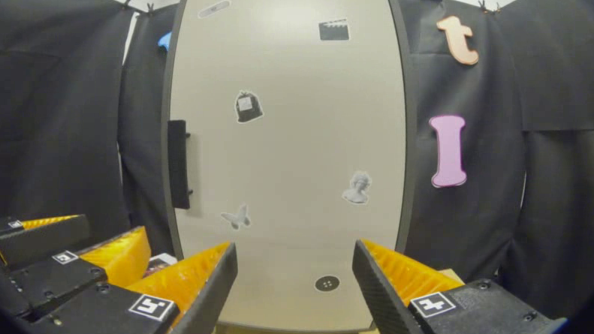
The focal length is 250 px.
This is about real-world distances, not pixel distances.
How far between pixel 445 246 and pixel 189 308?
3.071 ft

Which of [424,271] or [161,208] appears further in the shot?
[161,208]

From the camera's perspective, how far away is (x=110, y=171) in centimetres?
74.4

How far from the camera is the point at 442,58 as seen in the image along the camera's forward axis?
2.301 feet

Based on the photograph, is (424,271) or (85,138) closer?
(424,271)

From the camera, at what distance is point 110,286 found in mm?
67

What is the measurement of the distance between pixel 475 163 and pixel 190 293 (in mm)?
939

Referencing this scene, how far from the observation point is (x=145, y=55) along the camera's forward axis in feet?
2.60

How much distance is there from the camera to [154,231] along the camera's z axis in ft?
2.81

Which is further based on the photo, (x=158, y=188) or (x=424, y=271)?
(x=158, y=188)

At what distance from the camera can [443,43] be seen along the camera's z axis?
69.2 cm

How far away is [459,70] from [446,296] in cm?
96.2

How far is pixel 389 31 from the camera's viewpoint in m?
0.27

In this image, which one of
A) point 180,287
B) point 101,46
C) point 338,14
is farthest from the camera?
point 101,46

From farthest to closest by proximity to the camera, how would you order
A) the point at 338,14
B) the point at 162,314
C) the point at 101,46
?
the point at 101,46 > the point at 338,14 > the point at 162,314

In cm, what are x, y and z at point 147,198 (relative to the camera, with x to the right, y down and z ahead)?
(-60.7, 15.6, 83.8)

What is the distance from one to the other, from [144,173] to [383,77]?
92.4 centimetres

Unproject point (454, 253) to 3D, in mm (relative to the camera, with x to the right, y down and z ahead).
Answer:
(613, 391, 733)

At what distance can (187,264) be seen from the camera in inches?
4.56

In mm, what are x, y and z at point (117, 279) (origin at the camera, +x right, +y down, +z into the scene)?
(-95, 71, 88)

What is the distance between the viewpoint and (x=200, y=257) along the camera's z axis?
12.6 centimetres

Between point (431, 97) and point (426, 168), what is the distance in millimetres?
288

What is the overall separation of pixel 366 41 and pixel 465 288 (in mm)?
331
